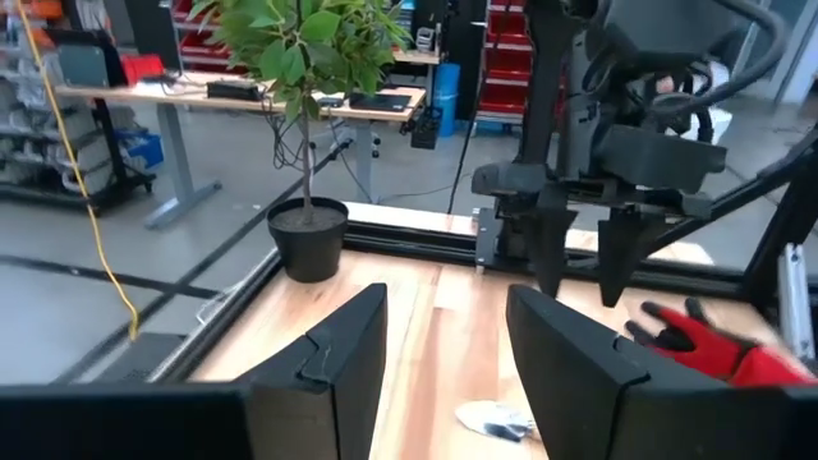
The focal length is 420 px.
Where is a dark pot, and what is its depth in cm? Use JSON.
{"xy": [308, 247], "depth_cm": 58.7}
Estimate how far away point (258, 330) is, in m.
0.531
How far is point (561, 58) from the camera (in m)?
0.542
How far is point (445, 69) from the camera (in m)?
4.237
